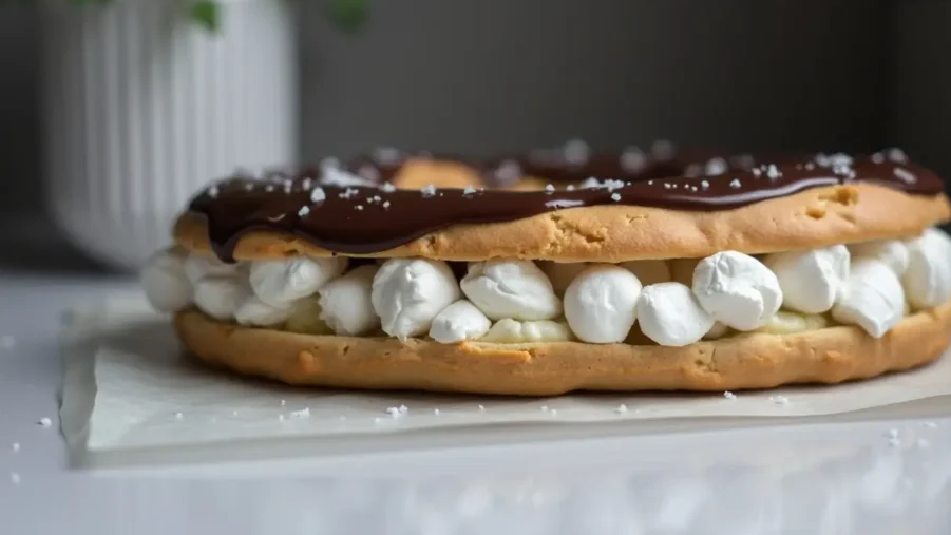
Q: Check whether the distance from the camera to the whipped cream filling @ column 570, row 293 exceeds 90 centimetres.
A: no
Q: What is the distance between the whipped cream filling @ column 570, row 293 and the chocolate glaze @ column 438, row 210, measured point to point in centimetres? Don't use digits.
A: three centimetres
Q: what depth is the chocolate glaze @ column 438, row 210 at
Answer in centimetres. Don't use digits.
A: thirty-nine centimetres
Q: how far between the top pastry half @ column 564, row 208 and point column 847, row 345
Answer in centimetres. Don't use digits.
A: six centimetres
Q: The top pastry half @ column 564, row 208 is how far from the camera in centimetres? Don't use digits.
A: thirty-nine centimetres
